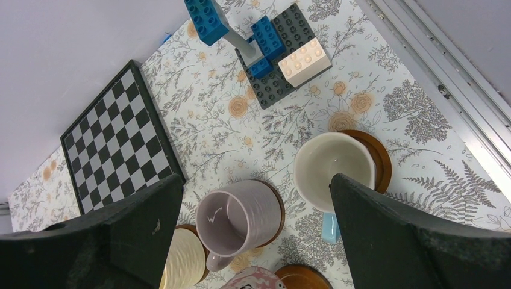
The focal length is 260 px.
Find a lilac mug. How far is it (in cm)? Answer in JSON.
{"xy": [226, 211], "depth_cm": 43.7}
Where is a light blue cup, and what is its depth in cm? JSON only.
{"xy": [322, 162], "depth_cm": 31.7}
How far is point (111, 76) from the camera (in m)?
0.597
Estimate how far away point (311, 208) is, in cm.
39.3
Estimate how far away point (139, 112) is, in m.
0.551
